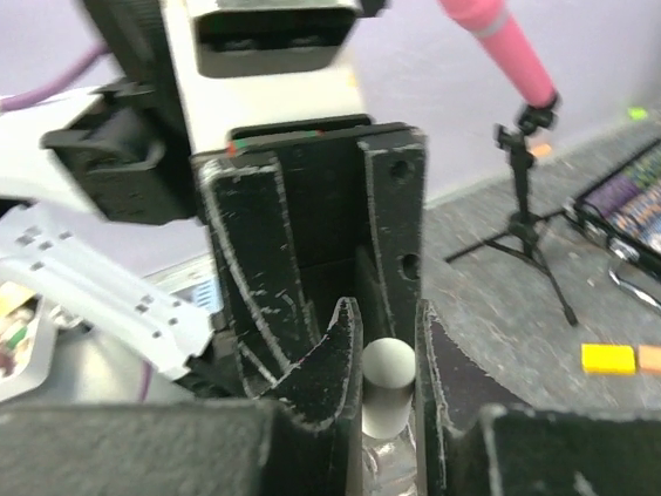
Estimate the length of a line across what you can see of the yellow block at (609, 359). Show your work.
True size ≈ 5.3 cm
Edges: (581, 358), (635, 360)
Apparent size = sqrt((635 - 581)^2 + (360 - 358)^2) = 54 px
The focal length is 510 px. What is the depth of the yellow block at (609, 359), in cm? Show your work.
Distance = focal length * true size / apparent size = 510 * 5.3 / 54 = 50.1 cm
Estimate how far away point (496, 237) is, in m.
0.64
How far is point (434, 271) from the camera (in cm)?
67.9
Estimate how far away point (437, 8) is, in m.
0.65
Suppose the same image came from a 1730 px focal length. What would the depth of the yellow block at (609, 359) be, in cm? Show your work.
Distance = focal length * true size / apparent size = 1730 * 5.3 / 54 = 169.8 cm
